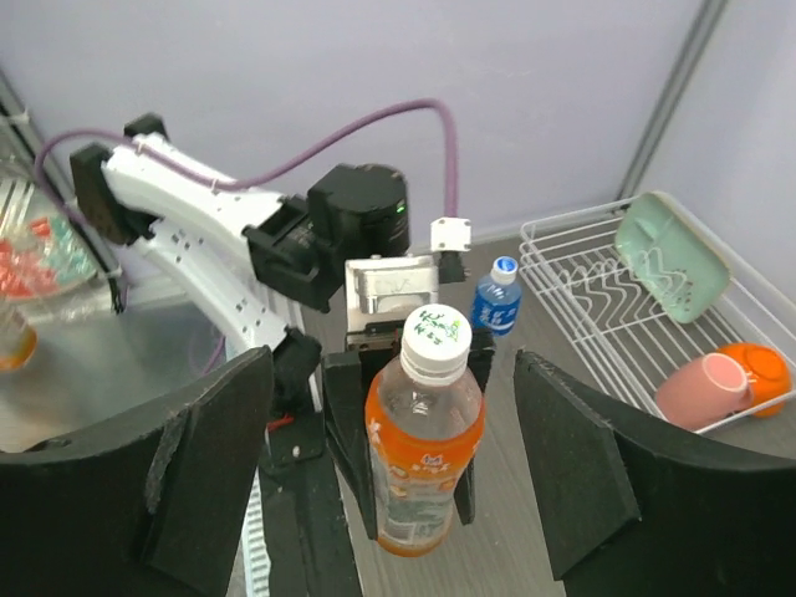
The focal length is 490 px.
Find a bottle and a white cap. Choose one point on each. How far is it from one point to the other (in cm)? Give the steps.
Bottle: pixel (424, 407), depth ≈ 22.1 cm
White cap: pixel (438, 335), depth ≈ 20.5 cm
Offset in the image plane ≈ 3.4 cm
Depth offset = 22.1 − 20.5 = 1.6 cm
Distance = √(offset in the image plane² + depth offset²) = √(3.4² + 1.6²) = 3.8 cm
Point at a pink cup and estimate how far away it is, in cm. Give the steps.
Position in the image: (709, 388)
Edge pixels: (662, 411), (744, 372)
Apparent size = √((744 − 662)² + (411 − 372)²) = 91 px
Physical size ≈ 11.4 cm
Depth = focal length × physical size ÷ apparent size = 490 × 11.4 ÷ 91 = 61.4 cm
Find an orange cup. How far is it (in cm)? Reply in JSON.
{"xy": [764, 366], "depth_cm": 68.7}
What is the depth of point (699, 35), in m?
0.789
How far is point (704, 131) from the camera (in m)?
0.848
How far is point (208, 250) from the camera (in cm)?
54.8
